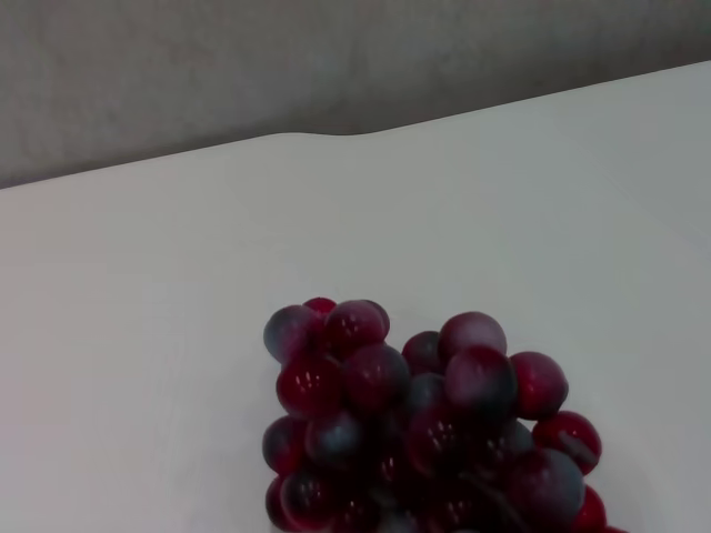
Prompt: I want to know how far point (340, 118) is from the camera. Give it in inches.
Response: 17.0in

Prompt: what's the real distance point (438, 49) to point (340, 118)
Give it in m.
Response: 0.073m

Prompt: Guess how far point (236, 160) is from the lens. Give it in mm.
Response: 398mm

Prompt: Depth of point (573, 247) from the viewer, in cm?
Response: 31.2cm

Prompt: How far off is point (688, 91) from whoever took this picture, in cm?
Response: 41.0cm

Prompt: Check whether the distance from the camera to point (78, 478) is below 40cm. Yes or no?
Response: yes

